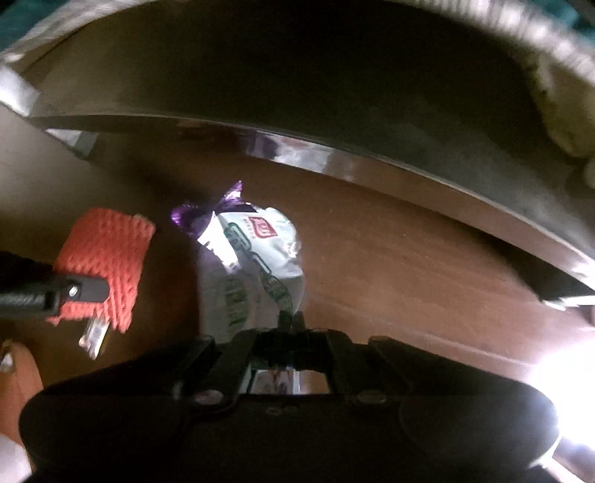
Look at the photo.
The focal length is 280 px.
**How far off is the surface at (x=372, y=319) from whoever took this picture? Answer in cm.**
19.5 cm.

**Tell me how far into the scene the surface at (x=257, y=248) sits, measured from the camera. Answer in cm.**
15.4 cm.

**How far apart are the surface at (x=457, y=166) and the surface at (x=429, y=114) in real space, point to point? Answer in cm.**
2.6 cm.

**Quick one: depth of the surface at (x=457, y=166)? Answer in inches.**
3.8 in.

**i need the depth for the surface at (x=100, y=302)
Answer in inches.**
5.8 in.

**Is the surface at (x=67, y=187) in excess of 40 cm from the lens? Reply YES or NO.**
NO.

